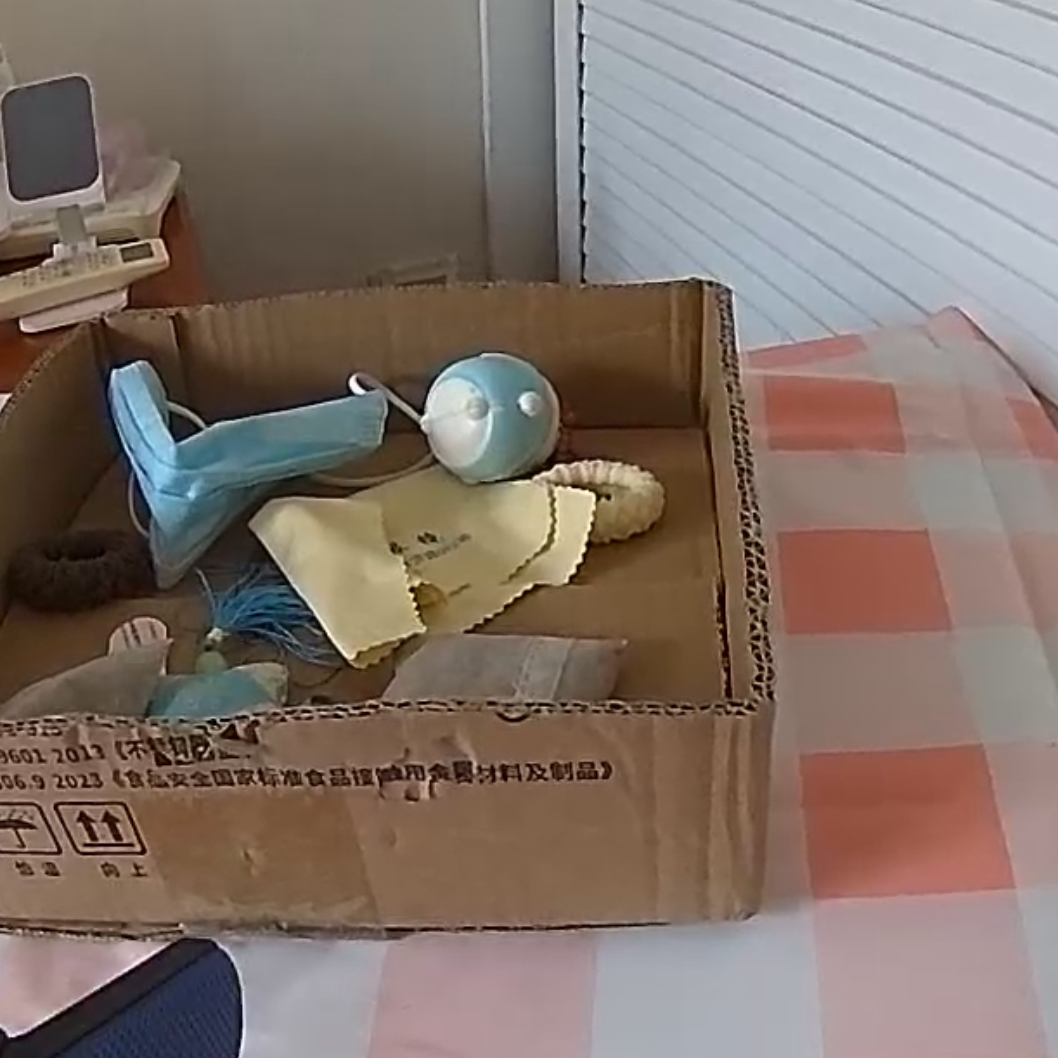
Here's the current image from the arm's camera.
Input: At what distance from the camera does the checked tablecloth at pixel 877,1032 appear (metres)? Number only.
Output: 0.305
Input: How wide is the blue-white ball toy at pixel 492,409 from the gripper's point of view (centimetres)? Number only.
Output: 4.8
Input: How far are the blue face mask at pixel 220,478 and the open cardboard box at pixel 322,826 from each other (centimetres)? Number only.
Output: 15.5
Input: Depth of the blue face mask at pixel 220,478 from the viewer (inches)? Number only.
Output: 15.8
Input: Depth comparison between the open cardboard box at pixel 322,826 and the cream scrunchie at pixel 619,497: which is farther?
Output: cream scrunchie
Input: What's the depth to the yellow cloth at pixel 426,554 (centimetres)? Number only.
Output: 42.5
